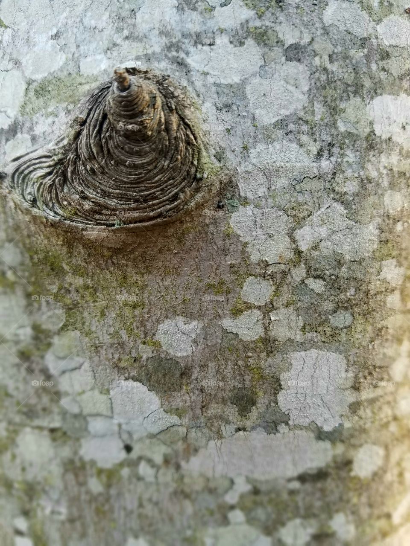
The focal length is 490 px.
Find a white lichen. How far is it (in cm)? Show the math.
Pixel: (315, 389)
Opposite edges: (312, 421), (319, 350)
Apparent size = √((319 − 312)² + (421 − 350)²) = 71 px
Physical size ≈ 2.7 cm
Depth = focal length × physical size / apparent size = 490 × 2.7 / 71 = 18.6 cm
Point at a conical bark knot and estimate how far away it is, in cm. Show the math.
Pixel: (119, 158)
Opposite edges: (25, 206), (196, 119)
Apparent size = √((196 − 25)² + (206 − 119)²) = 192 px
Physical size ≈ 6.9 cm
Depth = focal length × physical size / apparent size = 490 × 6.9 / 192 = 17.6 cm
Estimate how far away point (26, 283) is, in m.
0.20
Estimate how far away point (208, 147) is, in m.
0.18
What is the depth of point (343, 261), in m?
0.18
